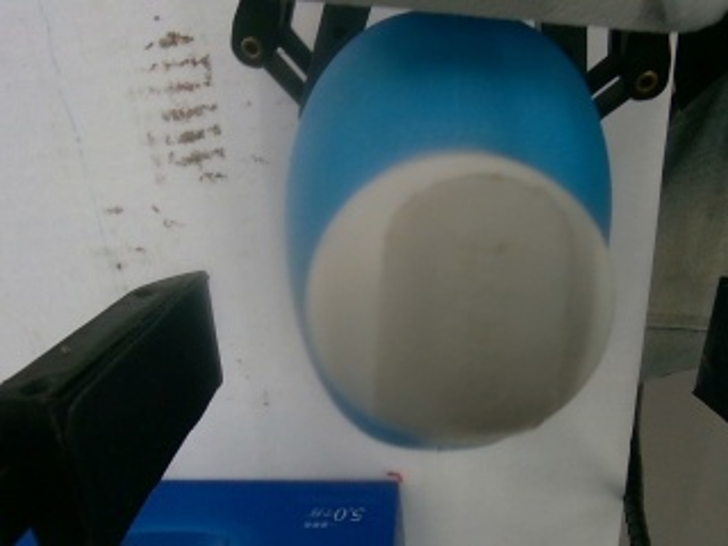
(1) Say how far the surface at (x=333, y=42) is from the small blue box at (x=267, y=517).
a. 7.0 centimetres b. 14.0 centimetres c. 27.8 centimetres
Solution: c
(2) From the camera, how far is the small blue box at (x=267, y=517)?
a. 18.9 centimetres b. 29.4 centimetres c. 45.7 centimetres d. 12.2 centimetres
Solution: b
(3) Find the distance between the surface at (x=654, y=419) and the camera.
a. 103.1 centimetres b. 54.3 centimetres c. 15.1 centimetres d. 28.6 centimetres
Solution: a
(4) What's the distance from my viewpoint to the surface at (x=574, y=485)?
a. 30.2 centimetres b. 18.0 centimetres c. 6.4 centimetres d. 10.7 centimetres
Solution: a
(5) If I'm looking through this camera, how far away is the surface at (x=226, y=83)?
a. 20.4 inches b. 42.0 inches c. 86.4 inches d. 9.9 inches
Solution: d
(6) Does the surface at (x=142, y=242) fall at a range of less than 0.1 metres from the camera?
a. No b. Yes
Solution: a
